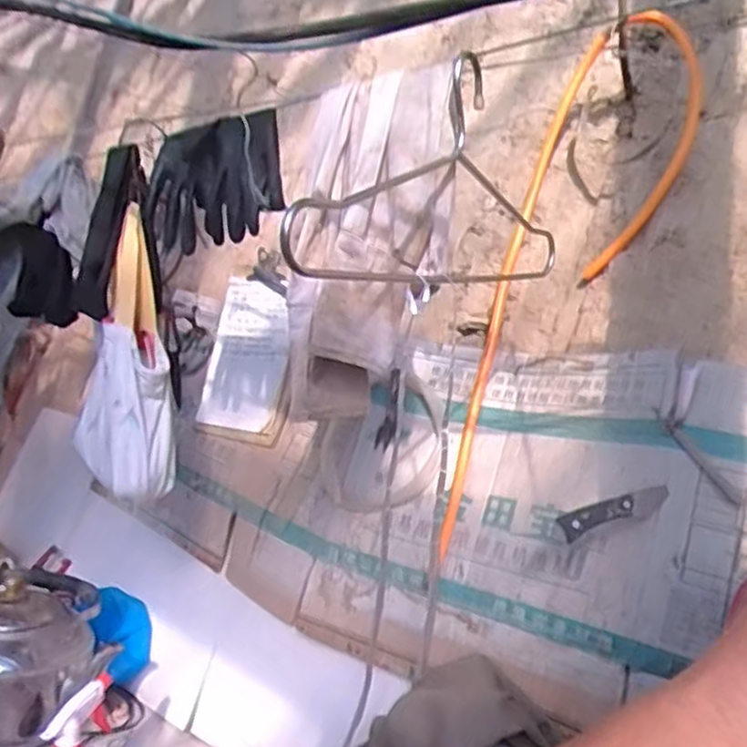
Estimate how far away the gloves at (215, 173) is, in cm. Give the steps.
Edges: (218, 118), (218, 245)
Physical span ≈ 14.4 cm
Span in the image = 245 − 118 = 127 px
Focal length ≈ 710 px
Distance = focal length × physical span ÷ span in the image = 710 × 14.4 ÷ 127 = 80.5 cm
